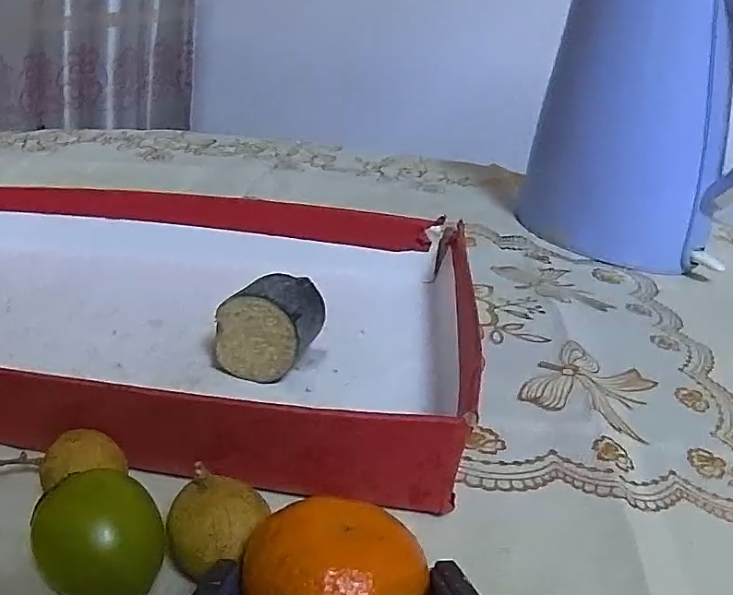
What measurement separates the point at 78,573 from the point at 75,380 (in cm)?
6.2

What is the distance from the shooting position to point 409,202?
536mm

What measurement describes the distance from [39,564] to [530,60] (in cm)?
108.2

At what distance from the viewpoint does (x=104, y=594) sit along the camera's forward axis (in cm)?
14.5

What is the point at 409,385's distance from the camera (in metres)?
0.27

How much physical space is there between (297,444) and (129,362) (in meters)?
0.11

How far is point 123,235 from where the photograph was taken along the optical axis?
36.5cm

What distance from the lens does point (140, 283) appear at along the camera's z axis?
1.085 ft

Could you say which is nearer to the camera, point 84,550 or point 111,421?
point 84,550

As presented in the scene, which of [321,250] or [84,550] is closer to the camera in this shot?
[84,550]

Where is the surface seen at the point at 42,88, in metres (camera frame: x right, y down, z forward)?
(-0.584, -0.408, 1.140)

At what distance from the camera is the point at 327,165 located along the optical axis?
61.8 cm

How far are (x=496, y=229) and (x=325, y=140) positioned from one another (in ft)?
2.76

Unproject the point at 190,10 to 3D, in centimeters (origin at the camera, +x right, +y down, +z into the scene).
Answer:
(-35.5, -61.2, 132.9)

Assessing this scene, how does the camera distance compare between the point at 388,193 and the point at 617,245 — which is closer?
the point at 617,245

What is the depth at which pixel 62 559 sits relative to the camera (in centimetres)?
14.4

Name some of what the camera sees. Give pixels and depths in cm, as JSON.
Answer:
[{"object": "pale blue kettle", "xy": [647, 116], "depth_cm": 44.1}, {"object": "small tan fruit", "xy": [215, 524], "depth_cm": 15.9}]

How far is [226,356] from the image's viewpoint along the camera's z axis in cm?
26.0
